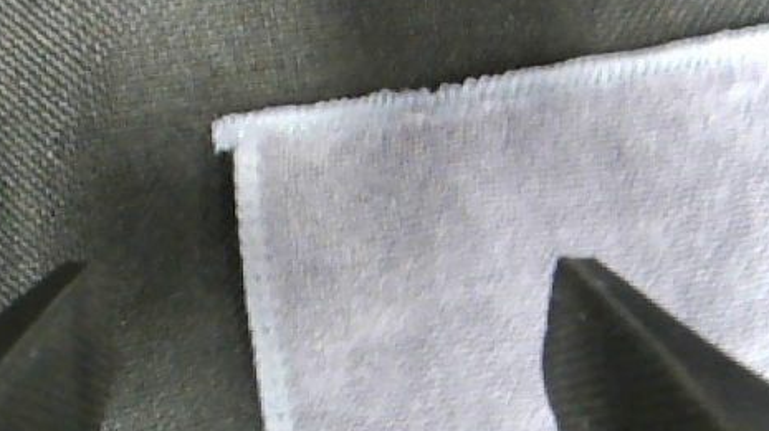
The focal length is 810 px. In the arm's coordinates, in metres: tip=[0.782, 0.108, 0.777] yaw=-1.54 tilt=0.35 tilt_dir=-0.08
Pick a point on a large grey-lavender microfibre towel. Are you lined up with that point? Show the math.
Large grey-lavender microfibre towel: pixel (407, 218)
Spot straight below the gripper: (314, 266)
Gap right in the picture ~ 0.017 m
Gap up in the picture ~ 0.009 m
Picture right, in the arm's axes = (cos(yaw), sin(yaw)) = (cos(-1.54), sin(-1.54)) = (0.031, -1.000)
Picture up, in the arm's axes = (-sin(yaw), cos(yaw)) = (1.000, 0.031)
Move = gap right * picture right + gap up * picture up = 0.017 * (0.031, -1.000) + 0.009 * (1.000, 0.031) = (0.010, -0.017) m
Goal = tip + move = (0.782, 0.108) + (0.010, -0.017) = (0.792, 0.091) m
Length of the move = sqrt(0.010**2 + (-0.017)**2) = 0.01972 m
Lined up (within 0.02 m)? 0.01972 < 0.02, so yes
